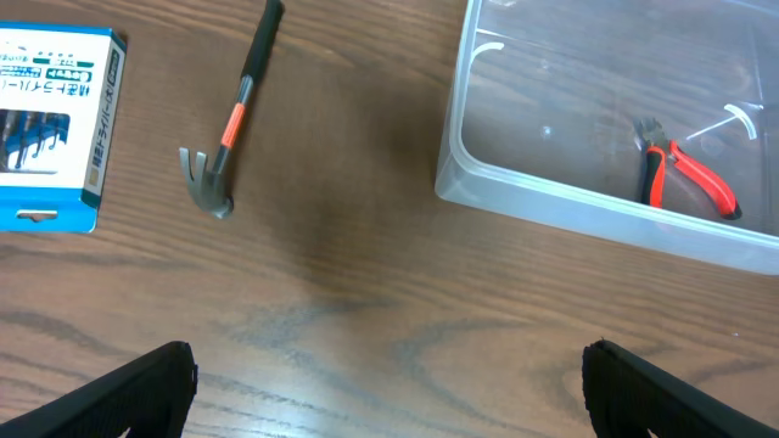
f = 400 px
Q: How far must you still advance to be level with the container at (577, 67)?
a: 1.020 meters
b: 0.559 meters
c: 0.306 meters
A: c
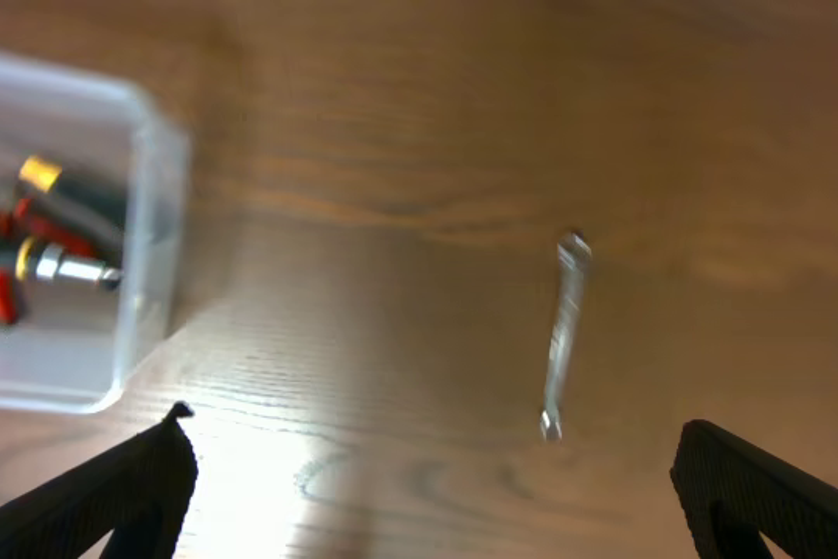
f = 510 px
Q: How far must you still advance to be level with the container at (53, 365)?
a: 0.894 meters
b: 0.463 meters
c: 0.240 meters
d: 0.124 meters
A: c
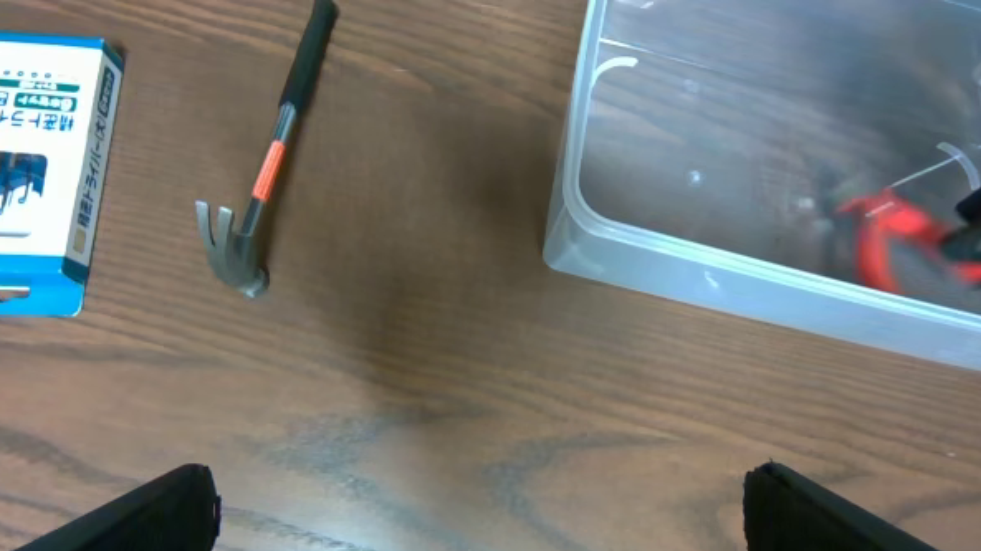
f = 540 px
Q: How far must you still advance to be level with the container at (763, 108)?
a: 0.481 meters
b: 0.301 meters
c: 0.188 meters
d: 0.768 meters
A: b
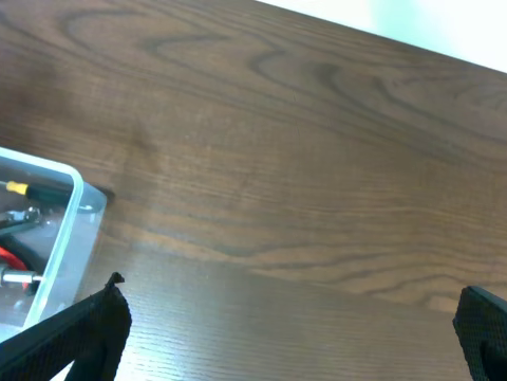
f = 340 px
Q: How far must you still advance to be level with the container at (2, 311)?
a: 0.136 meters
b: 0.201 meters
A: b
